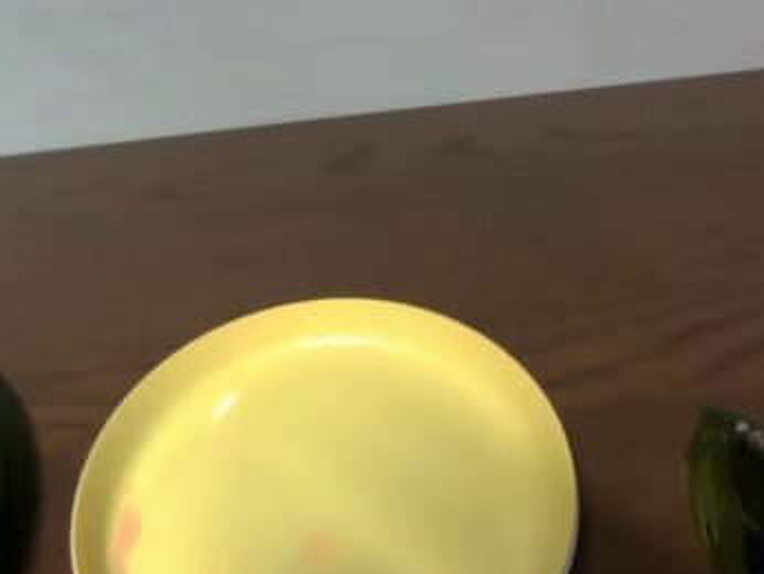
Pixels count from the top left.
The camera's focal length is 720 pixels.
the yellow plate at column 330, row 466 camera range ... 0.295 m
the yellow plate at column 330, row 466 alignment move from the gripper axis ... right by 0.007 m and down by 0.145 m
